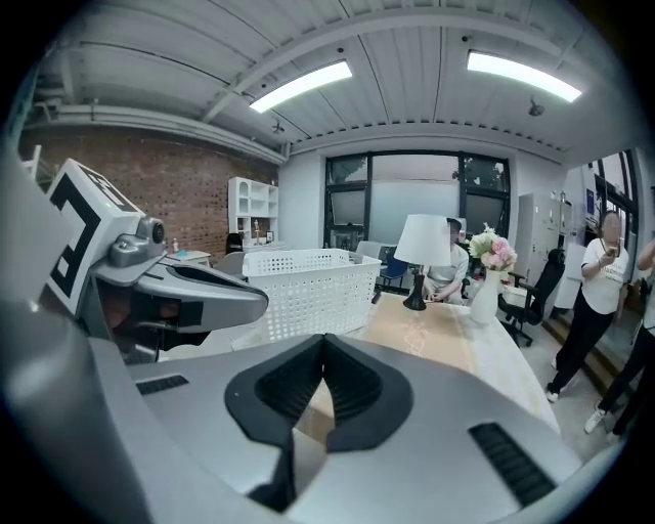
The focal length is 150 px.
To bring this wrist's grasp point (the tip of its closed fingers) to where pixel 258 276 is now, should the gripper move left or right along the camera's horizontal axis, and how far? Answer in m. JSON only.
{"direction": "left", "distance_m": 0.120}

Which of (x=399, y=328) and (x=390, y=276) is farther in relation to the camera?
(x=390, y=276)

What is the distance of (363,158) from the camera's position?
8.930 feet

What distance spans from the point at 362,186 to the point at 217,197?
2632 mm

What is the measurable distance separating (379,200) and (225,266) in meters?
2.709

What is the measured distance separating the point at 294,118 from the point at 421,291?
9.860ft

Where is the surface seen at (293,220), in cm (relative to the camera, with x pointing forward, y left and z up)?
(325.5, 74.3, 85.2)

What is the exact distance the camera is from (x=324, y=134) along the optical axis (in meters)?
2.556

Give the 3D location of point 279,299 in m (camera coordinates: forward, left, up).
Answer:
(0.302, 0.097, -0.080)

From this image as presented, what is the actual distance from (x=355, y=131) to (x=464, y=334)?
3.182m

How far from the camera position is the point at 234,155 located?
228.5cm

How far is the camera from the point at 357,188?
2.857 meters

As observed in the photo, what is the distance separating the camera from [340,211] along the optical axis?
317.8 centimetres

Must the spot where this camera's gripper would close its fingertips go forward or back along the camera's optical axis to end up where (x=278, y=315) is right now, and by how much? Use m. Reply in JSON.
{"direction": "forward", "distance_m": 0.204}

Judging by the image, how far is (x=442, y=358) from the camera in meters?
0.304

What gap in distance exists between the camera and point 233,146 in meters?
2.073

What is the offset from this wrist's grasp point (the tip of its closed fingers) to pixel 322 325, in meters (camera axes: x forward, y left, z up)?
(0.270, 0.005, -0.115)

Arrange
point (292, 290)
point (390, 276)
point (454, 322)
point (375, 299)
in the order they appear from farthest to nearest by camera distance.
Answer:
point (390, 276) > point (375, 299) > point (454, 322) > point (292, 290)

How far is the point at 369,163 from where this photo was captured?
8.704 feet

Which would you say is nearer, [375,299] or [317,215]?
[375,299]

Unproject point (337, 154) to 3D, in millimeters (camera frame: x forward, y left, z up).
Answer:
(2839, -198, 2187)

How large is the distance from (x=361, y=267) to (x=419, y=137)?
2880 mm

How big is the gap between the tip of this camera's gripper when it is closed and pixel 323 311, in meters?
0.269

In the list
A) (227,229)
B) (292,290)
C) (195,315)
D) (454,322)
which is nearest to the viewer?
(195,315)

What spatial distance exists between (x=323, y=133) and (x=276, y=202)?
1679 mm

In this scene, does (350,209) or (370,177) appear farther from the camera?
(350,209)

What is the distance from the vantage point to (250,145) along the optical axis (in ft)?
7.189
